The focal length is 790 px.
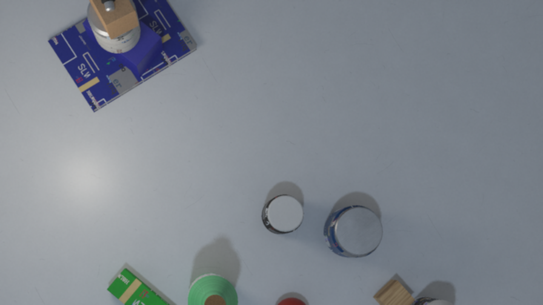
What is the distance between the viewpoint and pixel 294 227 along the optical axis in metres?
1.309

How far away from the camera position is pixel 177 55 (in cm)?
140.4

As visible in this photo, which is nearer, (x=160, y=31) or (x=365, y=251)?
(x=365, y=251)

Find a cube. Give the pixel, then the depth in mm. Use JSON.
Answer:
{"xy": [393, 295], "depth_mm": 1362}

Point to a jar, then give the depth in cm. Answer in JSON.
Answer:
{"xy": [353, 232], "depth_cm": 131.3}

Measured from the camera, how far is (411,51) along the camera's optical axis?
1.469 m

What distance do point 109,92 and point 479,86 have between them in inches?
26.62

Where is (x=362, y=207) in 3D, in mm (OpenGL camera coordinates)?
(151, -93, -1320)

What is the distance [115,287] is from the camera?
4.342ft

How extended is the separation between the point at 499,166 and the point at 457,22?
0.921ft

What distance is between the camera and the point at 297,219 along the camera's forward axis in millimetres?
1311

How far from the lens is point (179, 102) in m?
1.413

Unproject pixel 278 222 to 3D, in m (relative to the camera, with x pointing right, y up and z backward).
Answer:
(0.012, -0.116, -1.307)

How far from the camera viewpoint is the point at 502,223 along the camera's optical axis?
4.740 ft

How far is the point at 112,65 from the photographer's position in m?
1.390

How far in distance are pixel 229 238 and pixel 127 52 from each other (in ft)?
1.208

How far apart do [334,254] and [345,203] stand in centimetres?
9.4

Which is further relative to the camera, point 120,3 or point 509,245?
point 509,245
